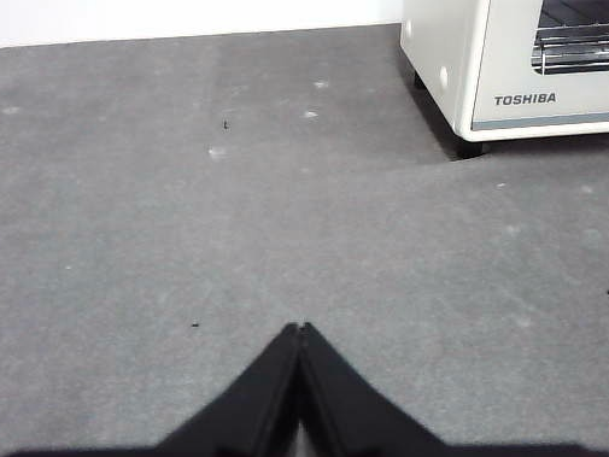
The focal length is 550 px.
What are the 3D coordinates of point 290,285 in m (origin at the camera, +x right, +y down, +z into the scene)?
(-0.008, 0.032, 0.304)

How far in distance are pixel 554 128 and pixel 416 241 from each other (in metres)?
0.142

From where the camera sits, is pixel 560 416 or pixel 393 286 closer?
pixel 560 416

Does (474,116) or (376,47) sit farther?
(376,47)

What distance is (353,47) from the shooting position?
631 mm

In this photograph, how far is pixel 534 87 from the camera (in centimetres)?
36.6

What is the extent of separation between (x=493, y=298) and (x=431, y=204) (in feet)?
0.305

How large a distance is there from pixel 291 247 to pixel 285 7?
18.18 inches

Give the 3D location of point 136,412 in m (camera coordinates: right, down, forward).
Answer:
(-0.073, 0.081, 0.239)

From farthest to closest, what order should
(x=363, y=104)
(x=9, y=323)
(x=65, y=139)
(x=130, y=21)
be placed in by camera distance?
(x=130, y=21) → (x=363, y=104) → (x=65, y=139) → (x=9, y=323)

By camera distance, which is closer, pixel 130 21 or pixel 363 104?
pixel 363 104

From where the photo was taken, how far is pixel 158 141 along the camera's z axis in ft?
1.493

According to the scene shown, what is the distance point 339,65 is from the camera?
58.9cm

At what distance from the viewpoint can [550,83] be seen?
365mm

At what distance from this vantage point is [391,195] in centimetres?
37.5

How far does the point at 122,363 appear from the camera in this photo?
0.262 meters

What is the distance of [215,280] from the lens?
0.309 metres

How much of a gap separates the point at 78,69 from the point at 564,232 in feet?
1.721

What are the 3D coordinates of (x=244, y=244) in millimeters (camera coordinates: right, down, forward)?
(-37, 10, 336)

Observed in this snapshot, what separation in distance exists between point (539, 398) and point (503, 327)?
0.042 metres

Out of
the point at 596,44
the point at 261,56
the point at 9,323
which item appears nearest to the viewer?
the point at 9,323

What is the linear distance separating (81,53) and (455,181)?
1.610 feet

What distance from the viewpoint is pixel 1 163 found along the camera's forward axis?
0.434m
